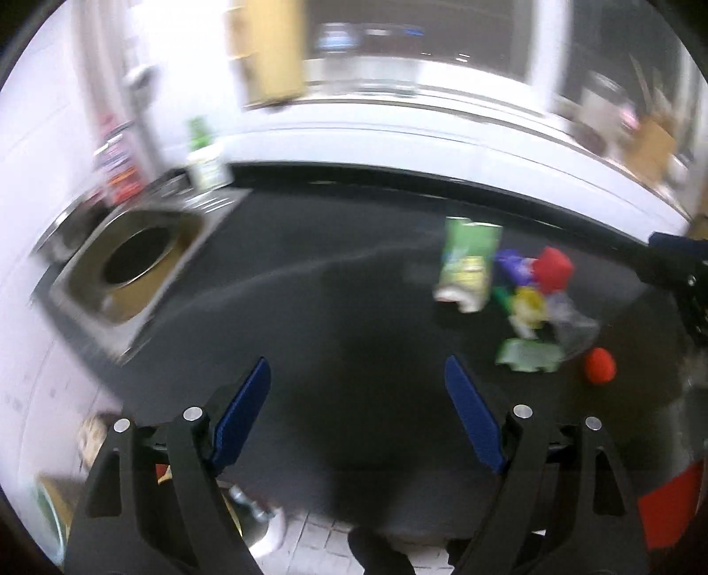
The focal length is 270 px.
### Is a green carton in the frame?
yes

### how far is the steel sink seen at (144, 293) from point (478, 330) in real life
Roughly is fine. Don't guess: give none if it isn't shown.
The distance is about 59 cm.

### Camera distance of the flat green wrapper seen at (529, 356)? Roughly is fine. Don't guess: give none if it isn't shown.
About 26 cm.

